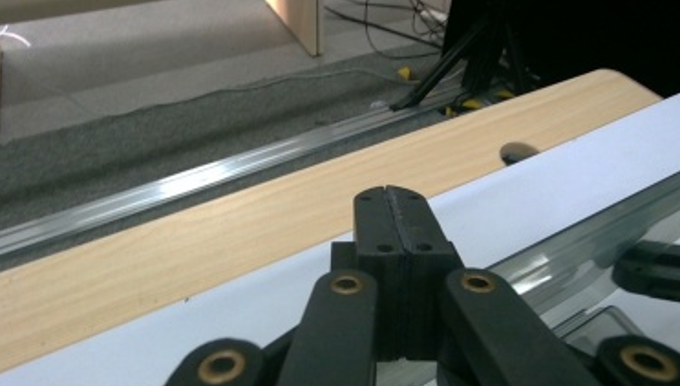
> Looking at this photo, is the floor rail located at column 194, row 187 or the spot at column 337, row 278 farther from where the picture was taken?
floor rail located at column 194, row 187
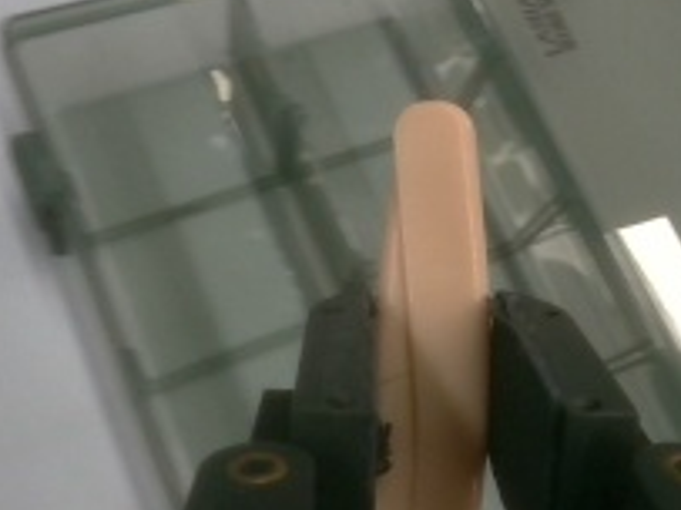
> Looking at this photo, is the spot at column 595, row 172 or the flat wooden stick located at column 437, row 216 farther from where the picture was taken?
spot at column 595, row 172
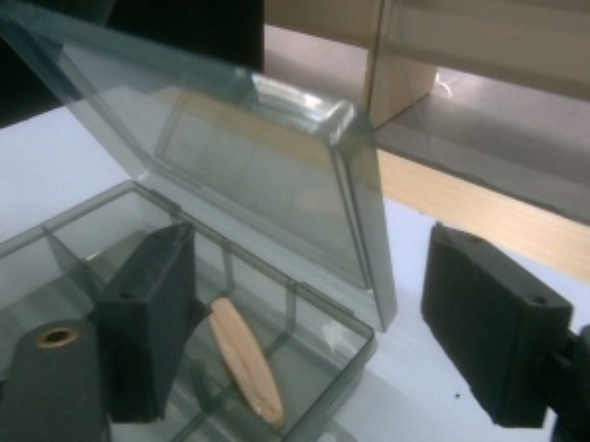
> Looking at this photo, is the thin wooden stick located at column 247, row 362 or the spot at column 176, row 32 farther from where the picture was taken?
spot at column 176, row 32
